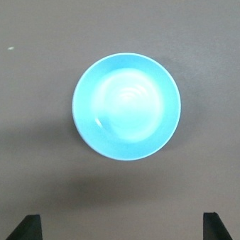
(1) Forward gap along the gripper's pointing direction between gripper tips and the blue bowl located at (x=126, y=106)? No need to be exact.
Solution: 8 in
